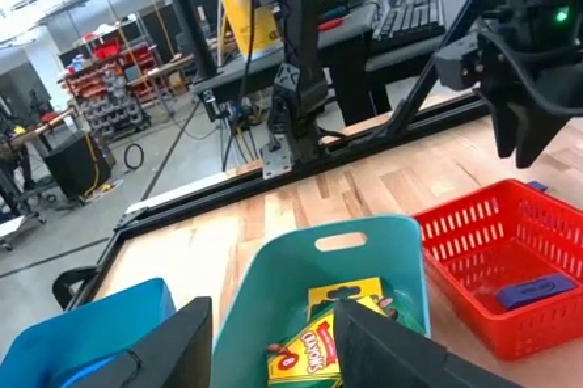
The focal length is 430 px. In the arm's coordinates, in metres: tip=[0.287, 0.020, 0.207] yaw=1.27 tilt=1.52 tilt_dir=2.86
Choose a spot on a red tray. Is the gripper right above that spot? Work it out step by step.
Red tray: pixel (520, 249)
Spot straight below the gripper: below the picture
Gap right in the picture ≈ 0.190 m
Gap up in the picture ≈ 0.243 m
Picture right, in the arm's axes = (cos(yaw), sin(yaw)) = (cos(1.27), sin(1.27)) = (0.296, 0.955)
Picture up, in the arm's axes = (-sin(yaw), cos(yaw)) = (-0.955, 0.296)
Move = gap right * picture right + gap up * picture up = 0.190 * (0.296, 0.955) + 0.243 * (-0.955, 0.296) = (-0.176, 0.253) m
New position = tip + move = (0.287, 0.020) + (-0.176, 0.253) = (0.111, 0.273) m
Length of the move = sqrt((-0.176)^2 + 0.253^2) = 0.308 m
Lined up (within 0.02 m)? 0.308 >= 0.02, so no
